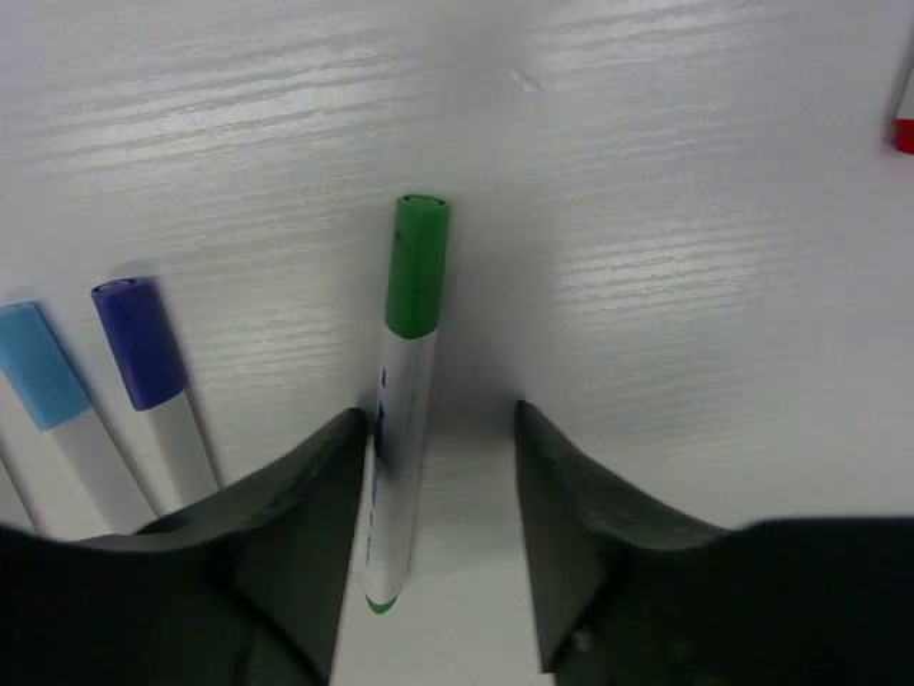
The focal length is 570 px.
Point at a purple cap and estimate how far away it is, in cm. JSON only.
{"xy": [132, 313], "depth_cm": 13.1}
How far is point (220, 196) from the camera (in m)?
0.124
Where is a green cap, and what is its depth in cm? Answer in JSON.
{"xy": [420, 235], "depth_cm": 12.1}
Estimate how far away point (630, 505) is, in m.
0.083
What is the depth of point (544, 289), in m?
0.132
